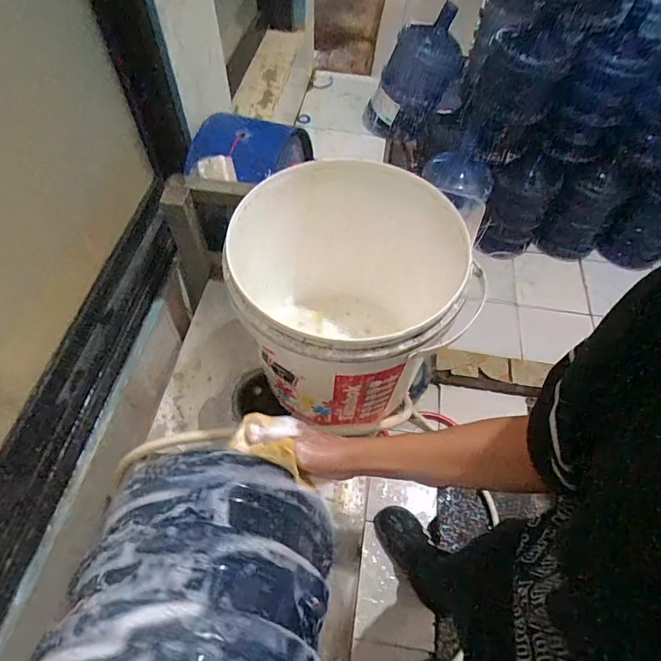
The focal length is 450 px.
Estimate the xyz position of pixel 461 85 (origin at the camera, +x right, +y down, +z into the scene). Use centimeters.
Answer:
(55.5, -104.0, 190.5)

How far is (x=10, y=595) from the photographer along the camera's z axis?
2.026 ft

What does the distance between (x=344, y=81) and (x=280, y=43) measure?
0.398m

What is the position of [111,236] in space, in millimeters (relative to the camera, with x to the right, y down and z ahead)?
(-511, -219, 1047)

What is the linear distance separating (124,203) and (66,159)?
142 millimetres

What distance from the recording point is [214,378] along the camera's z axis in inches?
31.89

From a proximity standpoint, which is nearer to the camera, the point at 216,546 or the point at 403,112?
the point at 216,546

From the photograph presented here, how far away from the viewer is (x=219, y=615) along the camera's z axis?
1.170 feet

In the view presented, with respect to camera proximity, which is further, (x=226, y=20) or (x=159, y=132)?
(x=226, y=20)

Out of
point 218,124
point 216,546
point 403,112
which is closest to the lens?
point 216,546

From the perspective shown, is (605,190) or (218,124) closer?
(218,124)

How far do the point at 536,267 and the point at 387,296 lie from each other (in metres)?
1.315

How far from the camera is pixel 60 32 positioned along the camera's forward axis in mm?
746

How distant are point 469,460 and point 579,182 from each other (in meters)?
1.711

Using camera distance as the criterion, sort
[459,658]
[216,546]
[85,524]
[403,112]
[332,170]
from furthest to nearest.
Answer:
[403,112]
[459,658]
[85,524]
[332,170]
[216,546]

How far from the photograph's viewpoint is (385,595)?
1.268 m

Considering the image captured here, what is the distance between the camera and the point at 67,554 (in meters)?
0.733

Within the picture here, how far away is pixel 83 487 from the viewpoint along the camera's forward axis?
2.472 feet

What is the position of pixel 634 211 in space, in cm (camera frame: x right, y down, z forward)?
(127.8, -50.0, 188.9)

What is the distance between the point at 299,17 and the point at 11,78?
1.453 meters

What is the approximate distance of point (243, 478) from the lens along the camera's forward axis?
46.9cm

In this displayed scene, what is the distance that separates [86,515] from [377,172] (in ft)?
2.397

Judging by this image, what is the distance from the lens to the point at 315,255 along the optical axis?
77.0 centimetres
